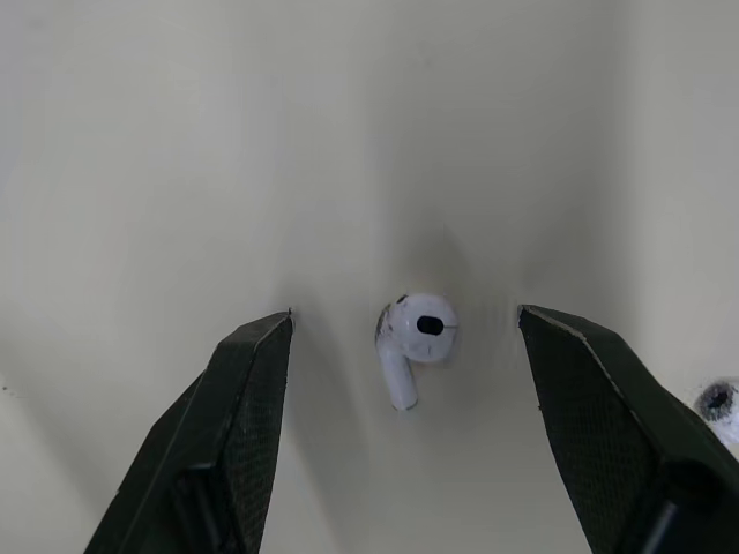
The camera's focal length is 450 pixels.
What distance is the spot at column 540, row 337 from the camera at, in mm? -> 89 mm
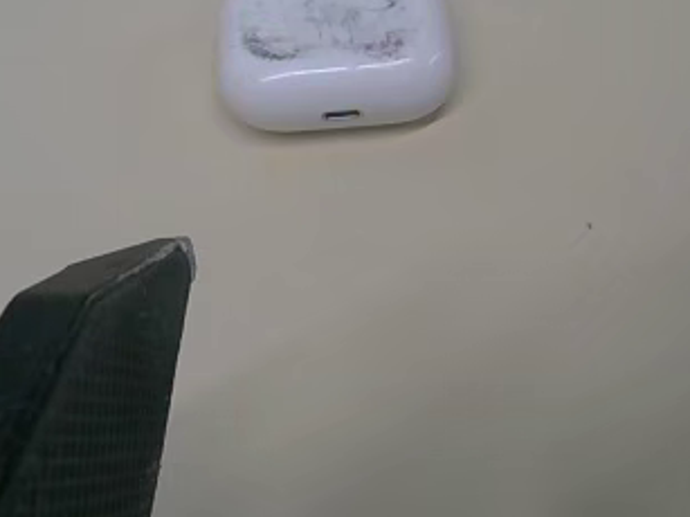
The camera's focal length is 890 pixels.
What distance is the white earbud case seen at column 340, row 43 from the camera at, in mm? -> 185 mm
